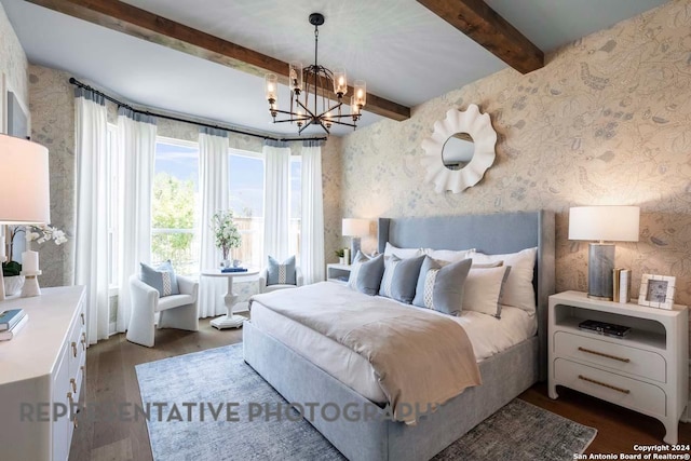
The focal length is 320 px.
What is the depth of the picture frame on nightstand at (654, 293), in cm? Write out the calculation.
Edge pixels: (639, 289), (674, 293)
True size ≈ 23.0 cm
Size in the image = √((674 − 639)² + (293 − 289)²) = 35 px
Depth = focal length × true size / size in the image = 320 × 23.0 / 35 = 210.3 cm
